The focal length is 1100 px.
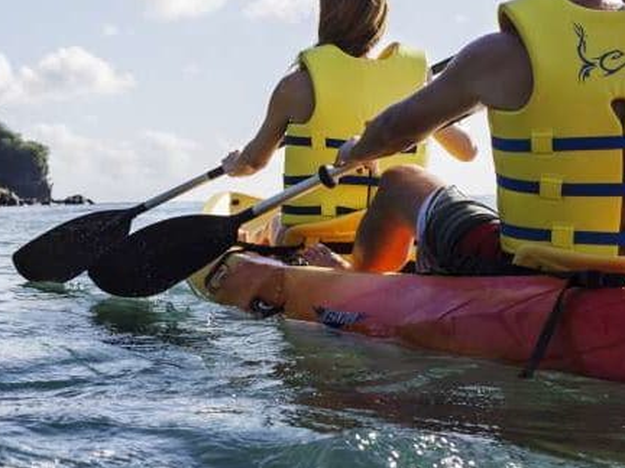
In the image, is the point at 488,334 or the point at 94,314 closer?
the point at 488,334

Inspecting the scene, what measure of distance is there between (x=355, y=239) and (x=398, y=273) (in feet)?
3.75

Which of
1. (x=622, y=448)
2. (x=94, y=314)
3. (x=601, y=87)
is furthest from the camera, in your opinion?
(x=94, y=314)

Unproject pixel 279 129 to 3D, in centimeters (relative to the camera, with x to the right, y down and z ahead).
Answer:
(-20, -63, 656)

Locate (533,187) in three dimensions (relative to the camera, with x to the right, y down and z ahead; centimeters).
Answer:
(80, -18, 409)

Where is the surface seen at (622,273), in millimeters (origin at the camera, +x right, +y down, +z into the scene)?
(1091, 133, 4031)

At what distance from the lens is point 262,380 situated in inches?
167

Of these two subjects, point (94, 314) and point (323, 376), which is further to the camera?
point (94, 314)

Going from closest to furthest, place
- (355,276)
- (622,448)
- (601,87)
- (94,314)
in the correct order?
(622,448) < (601,87) < (355,276) < (94,314)

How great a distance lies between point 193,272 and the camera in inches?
261

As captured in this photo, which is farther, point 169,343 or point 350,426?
point 169,343

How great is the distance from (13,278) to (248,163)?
346cm

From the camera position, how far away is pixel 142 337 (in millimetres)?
5685

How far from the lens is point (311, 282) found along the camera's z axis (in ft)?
18.3

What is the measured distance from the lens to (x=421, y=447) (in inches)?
115

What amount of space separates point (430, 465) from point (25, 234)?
701 inches

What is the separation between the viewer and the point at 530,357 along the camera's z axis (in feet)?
13.1

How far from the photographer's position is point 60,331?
5.88 meters

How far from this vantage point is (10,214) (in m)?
43.6

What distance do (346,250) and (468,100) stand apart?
2.58m

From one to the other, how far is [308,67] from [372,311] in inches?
73.6

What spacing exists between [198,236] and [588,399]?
319 centimetres

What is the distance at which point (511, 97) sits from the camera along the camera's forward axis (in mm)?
3997
